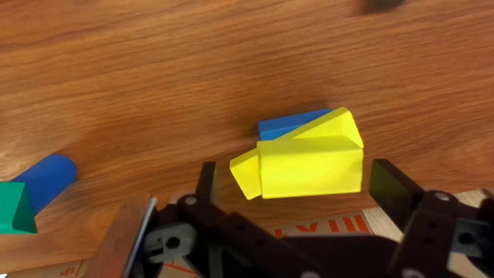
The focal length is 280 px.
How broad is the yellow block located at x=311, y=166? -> ~3.5 cm
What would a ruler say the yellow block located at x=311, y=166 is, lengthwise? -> ~5.9 cm
